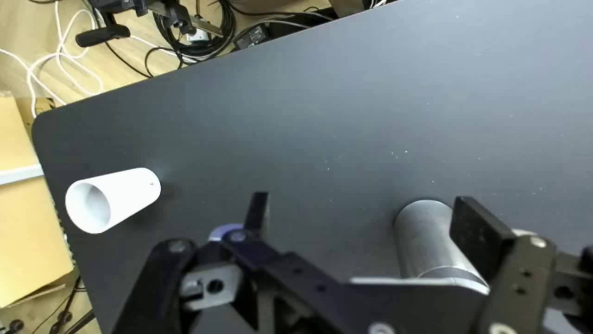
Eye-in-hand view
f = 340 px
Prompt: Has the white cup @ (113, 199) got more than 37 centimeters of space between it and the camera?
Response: Yes.

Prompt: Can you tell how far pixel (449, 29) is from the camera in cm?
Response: ~45.5 centimeters.

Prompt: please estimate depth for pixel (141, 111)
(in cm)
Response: ~59.3 centimeters.

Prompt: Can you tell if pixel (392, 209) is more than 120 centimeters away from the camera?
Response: No.

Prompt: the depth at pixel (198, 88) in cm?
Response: ~55.8 centimeters.

